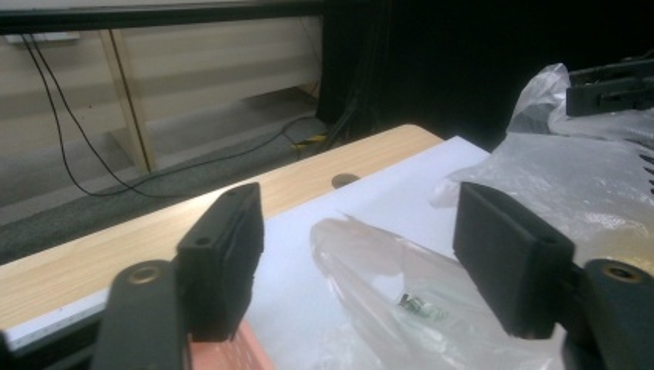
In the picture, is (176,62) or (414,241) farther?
(176,62)

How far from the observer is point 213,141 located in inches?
67.82

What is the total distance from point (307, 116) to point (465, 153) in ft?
5.179

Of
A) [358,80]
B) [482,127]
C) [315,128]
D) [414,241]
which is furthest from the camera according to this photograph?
[315,128]

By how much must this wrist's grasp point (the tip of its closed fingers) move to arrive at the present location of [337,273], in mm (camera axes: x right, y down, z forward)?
(0, 81, 223)

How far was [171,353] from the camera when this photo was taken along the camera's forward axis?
0.048 m

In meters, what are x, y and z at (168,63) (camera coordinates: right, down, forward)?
(-0.624, -0.478, 1.311)

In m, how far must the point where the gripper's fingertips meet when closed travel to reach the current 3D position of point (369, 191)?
0.334

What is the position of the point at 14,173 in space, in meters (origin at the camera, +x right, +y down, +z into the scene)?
(-1.300, -0.049, 1.381)

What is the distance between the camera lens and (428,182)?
1.562 ft

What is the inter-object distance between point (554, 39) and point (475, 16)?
278mm

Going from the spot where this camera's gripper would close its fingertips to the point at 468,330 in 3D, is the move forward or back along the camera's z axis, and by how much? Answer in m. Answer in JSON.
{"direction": "forward", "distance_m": 0.180}

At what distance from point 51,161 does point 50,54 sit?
61.4 centimetres

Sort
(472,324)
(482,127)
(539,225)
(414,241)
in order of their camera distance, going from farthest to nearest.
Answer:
(482,127) > (414,241) > (472,324) > (539,225)

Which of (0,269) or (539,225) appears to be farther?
(0,269)

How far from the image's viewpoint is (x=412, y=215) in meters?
0.415

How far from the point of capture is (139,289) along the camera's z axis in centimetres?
6.1

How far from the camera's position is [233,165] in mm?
1596

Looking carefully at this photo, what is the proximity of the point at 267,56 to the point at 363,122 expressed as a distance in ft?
1.839

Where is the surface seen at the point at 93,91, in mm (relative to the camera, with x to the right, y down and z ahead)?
(-829, -332, 1175)

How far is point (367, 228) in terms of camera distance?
38.2 cm

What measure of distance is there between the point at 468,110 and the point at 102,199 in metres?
1.499

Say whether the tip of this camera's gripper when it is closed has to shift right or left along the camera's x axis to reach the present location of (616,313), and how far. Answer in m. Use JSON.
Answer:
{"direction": "right", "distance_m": 0.036}

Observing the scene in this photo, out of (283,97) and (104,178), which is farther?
(283,97)

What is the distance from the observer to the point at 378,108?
161.5cm

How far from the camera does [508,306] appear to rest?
2.98 inches

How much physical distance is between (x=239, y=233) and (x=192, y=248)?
1.4 centimetres
